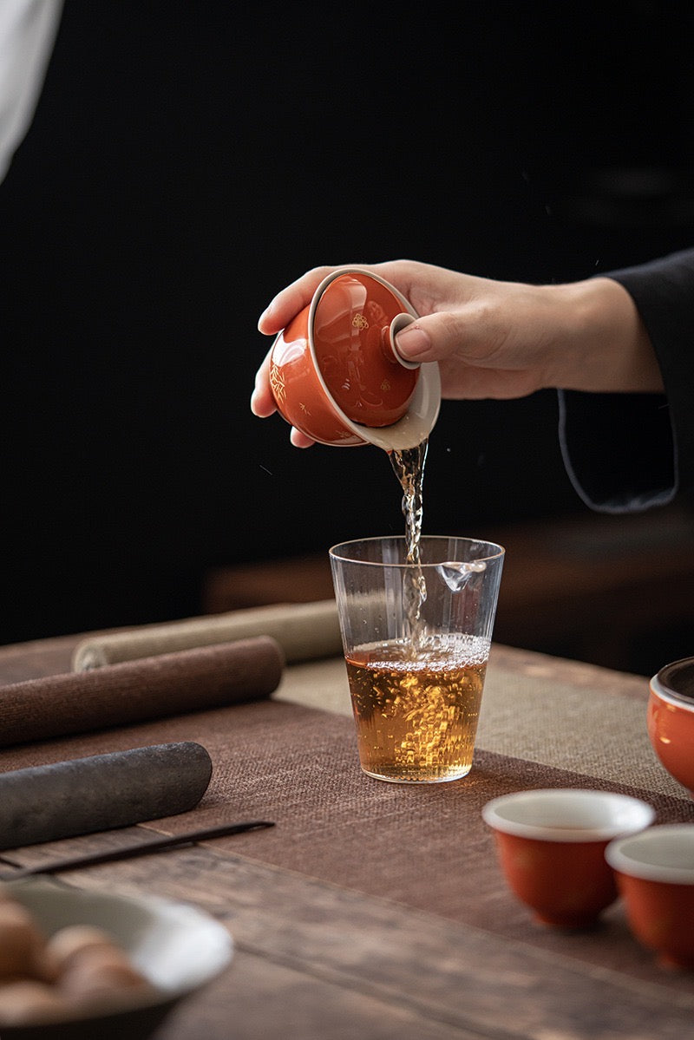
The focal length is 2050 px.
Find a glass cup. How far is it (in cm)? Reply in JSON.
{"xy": [416, 650], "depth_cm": 92.2}
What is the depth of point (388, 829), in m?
0.860
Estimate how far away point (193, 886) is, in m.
0.799
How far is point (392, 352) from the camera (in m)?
0.977
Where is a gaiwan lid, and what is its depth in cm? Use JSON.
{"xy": [362, 348], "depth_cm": 96.3}
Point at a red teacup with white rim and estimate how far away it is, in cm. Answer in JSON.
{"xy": [563, 847], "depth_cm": 74.6}
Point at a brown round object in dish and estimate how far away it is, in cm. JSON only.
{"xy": [100, 973], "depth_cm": 65.8}
